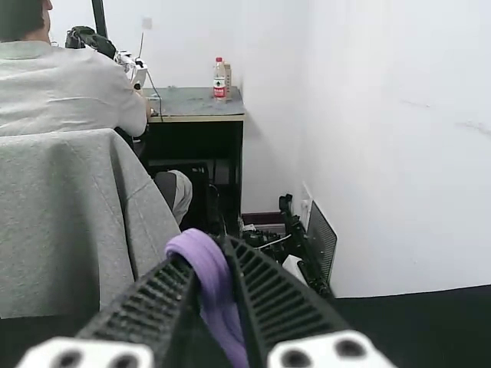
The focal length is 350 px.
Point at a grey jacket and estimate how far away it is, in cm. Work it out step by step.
Pixel: (87, 222)
Edge pixels: (81, 131), (91, 309)
Size in pixels = sqrt((91 - 81)^2 + (309 - 131)^2) = 178 px
Real size ≈ 34.6 cm
Depth = focal length * real size / size in pixels = 350 * 34.6 / 178 = 68.0 cm
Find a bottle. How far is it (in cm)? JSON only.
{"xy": [220, 76], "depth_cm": 170.6}
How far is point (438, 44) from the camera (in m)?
0.67
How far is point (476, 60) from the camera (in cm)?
57.7
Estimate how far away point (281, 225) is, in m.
1.93
